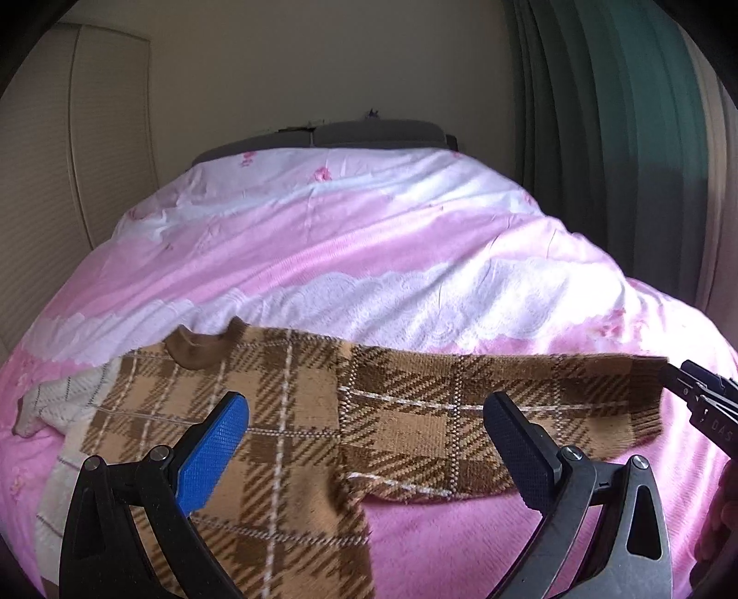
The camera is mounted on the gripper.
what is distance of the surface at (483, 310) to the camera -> 291mm
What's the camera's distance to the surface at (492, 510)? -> 156mm
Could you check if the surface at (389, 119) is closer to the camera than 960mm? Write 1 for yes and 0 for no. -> 0
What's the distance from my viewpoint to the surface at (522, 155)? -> 1694mm
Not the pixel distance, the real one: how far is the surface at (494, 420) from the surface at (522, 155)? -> 2346mm
